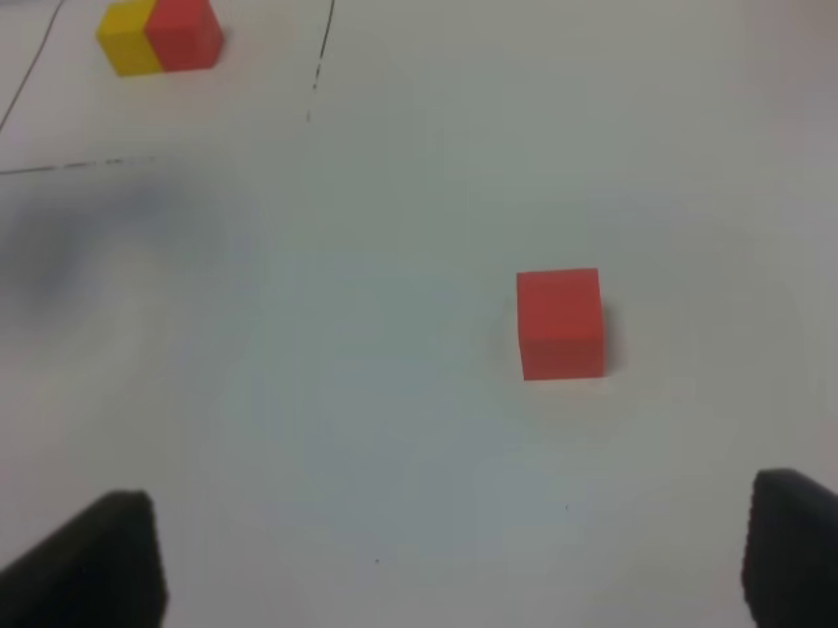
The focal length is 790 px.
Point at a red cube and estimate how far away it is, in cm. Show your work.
Position in the image: (562, 323)
Edges: (557, 270), (564, 378)
Span in pixels = sqrt((564 - 557)**2 + (378 - 270)**2) = 108 px
Real span ~ 4.9 cm
Distance = focal length * real span / span in pixels = 790 * 4.9 / 108 = 35.8 cm
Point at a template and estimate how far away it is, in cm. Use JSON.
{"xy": [161, 34], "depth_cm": 53.3}
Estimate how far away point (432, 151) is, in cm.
47.5
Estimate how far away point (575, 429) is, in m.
0.348
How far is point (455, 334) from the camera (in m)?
0.388
